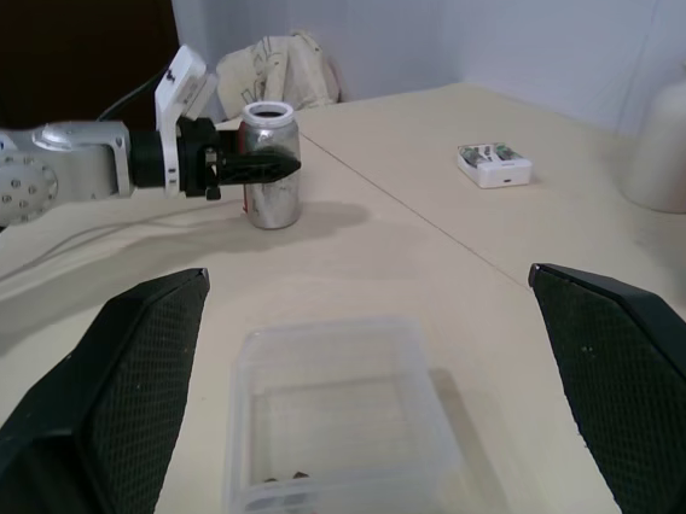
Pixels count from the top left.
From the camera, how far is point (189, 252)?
42.9 centimeters
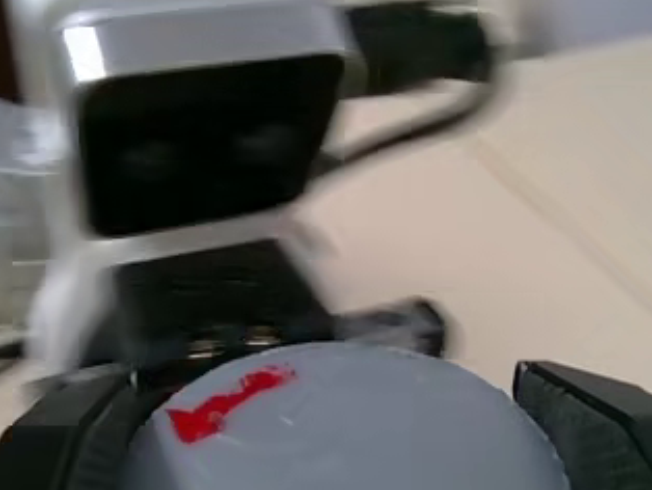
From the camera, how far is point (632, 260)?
45.7 centimeters
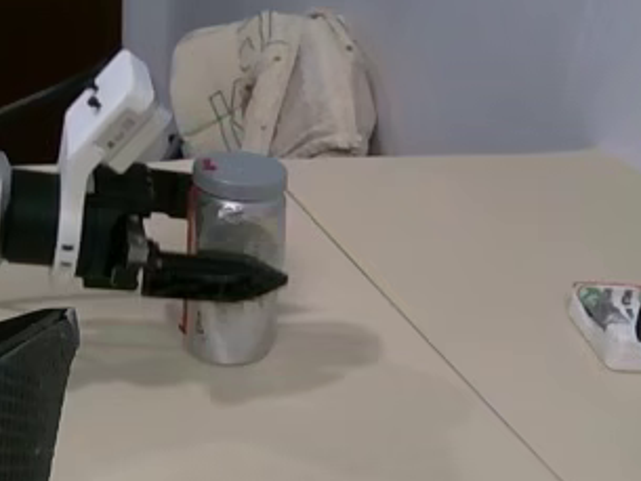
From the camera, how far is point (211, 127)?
141.0 centimeters
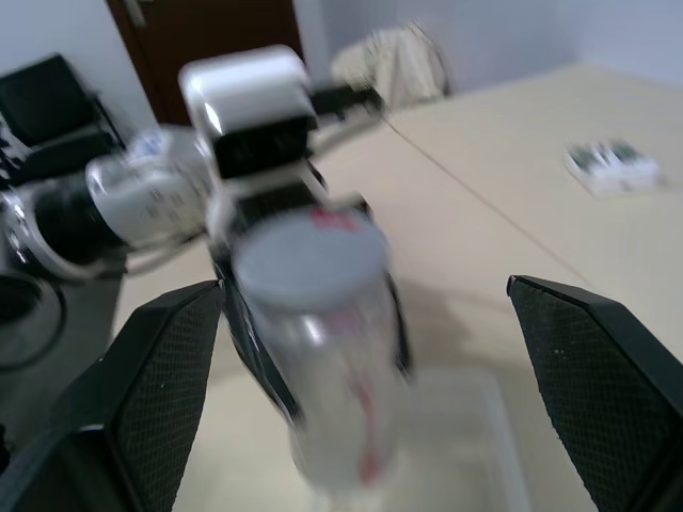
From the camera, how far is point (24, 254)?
26.1 centimeters
